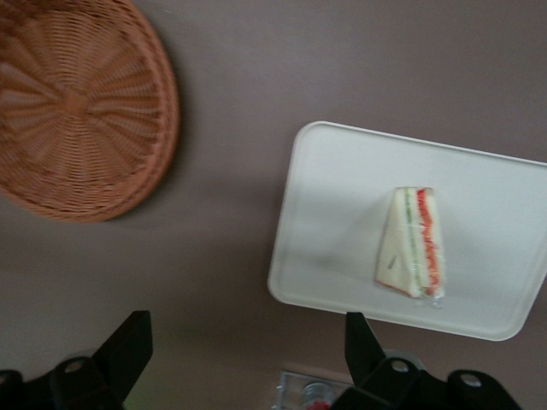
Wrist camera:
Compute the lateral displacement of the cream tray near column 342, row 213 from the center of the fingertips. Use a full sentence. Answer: The off-center distance of the cream tray near column 342, row 213 from the gripper centerline is 10.5 cm to the right.
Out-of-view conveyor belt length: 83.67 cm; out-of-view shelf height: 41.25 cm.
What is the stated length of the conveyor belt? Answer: The stated length of the conveyor belt is 83.67 cm.
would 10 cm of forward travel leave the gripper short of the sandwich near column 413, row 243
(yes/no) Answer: Yes
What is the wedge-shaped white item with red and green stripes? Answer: It is a sandwich.
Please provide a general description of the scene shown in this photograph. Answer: The photograph looks down on a greyish-brown surface holding a round wicker basket at the upper left and a white rectangular tray with a wedge-shaped sandwich on the right. Two black gripper fingers enter from the bottom edge, and a partly visible clear object with a touch of red lies between them.
